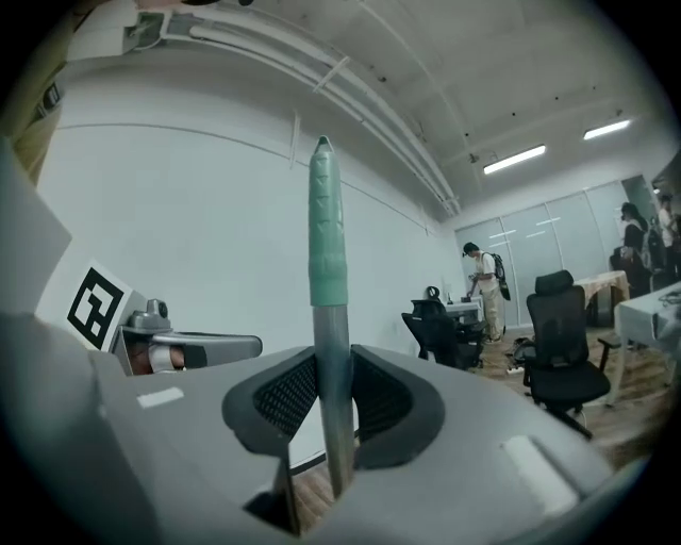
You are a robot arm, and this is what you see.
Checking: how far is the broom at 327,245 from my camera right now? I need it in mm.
100
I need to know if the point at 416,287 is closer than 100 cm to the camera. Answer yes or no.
No
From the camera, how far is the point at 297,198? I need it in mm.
1016
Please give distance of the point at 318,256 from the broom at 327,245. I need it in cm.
0.9
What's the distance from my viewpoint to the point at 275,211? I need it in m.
0.898
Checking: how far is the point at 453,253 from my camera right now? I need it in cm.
328.4
